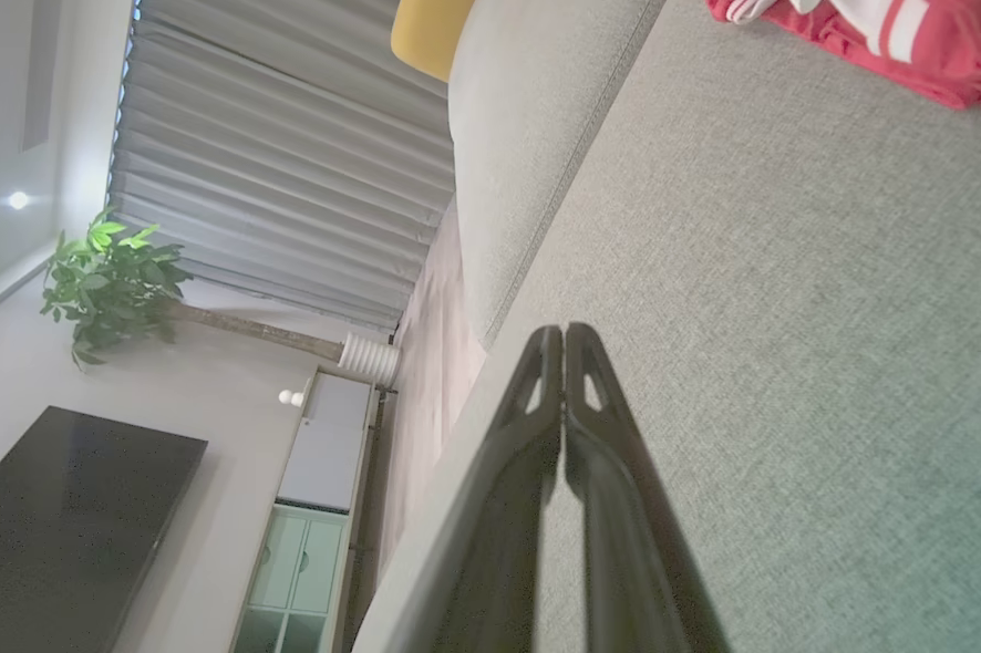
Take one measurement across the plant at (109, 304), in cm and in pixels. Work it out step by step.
Actual size ≈ 72.2 cm
Endpoints: (92, 363), (129, 236)
Size in pixels = √((129 − 92)² + (363 − 236)²) = 132 px
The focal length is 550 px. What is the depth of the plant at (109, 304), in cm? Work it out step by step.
Distance from the camera = focal length × actual size / size in pixels = 550 × 72.2 / 132 = 300.8 cm
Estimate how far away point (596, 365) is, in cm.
9.2
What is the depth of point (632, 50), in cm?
52.9
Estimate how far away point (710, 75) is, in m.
0.259
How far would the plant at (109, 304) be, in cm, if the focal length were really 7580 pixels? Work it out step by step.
Distance from the camera = focal length × actual size / size in pixels = 7580 × 72.2 / 132 = 4146.0 cm
